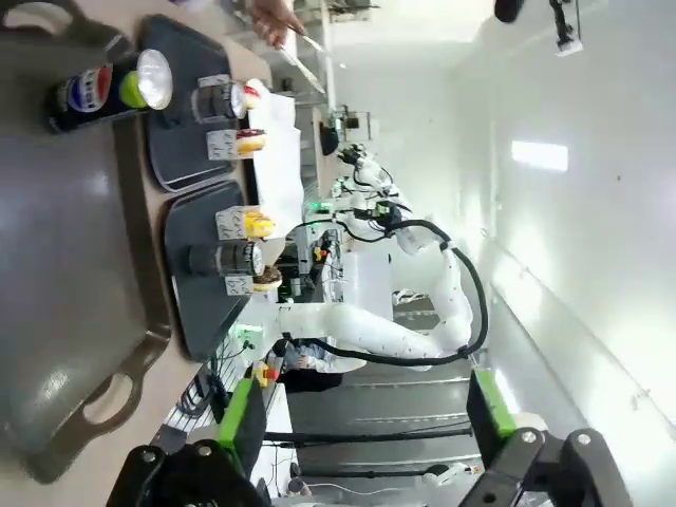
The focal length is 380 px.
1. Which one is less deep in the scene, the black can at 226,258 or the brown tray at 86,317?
brown tray
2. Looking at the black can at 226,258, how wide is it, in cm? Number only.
4.9
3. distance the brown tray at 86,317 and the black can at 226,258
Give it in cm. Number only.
24.0
